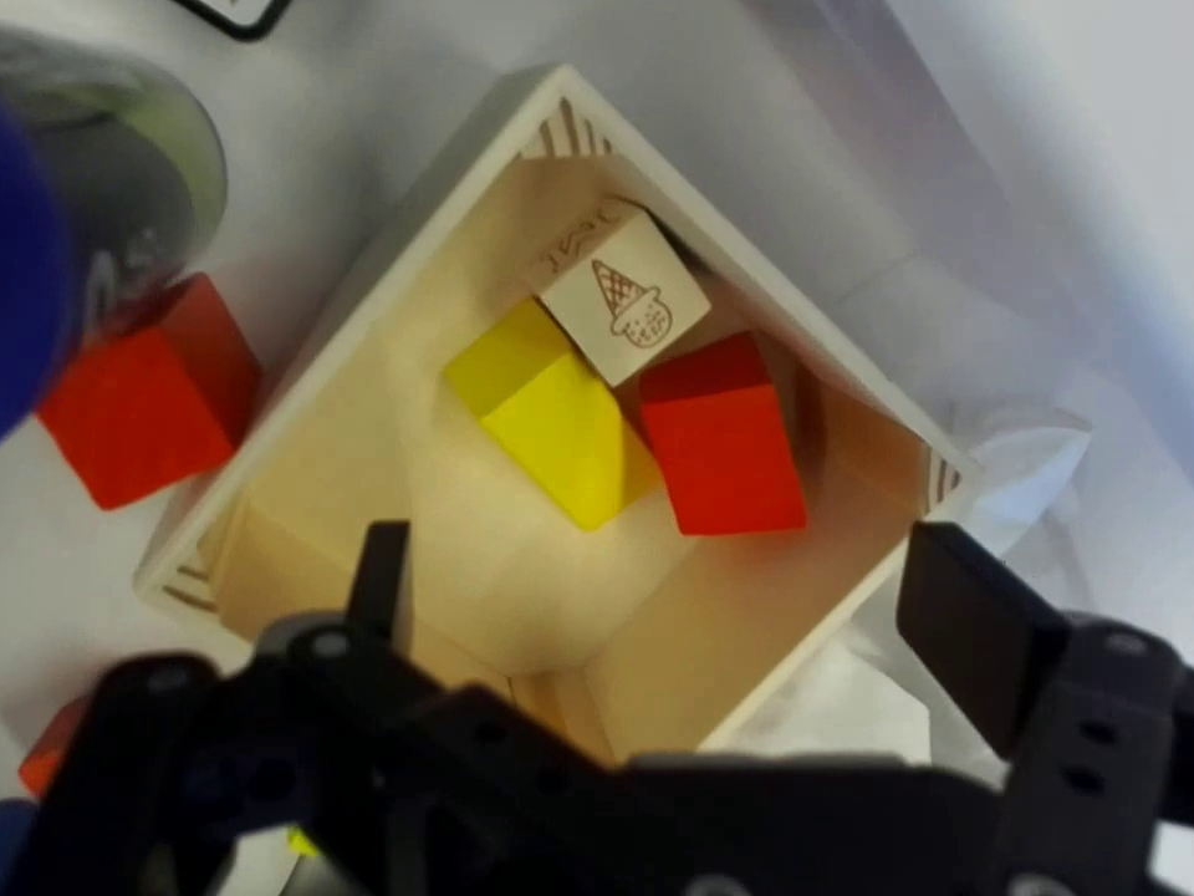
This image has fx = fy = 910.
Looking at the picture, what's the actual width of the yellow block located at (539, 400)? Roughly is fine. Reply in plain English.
The yellow block located at (539, 400): about 0.03 m.

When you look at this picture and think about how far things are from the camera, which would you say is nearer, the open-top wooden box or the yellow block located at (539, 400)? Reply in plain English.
Looks like the yellow block.

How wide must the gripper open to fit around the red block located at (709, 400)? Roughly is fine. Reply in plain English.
About 0.03 m, judging by the image.

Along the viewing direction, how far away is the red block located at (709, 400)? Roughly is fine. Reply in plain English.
It's roughly 0.21 m from the lens.

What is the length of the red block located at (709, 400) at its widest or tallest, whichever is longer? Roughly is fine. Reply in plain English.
About 0.05 m, I think.

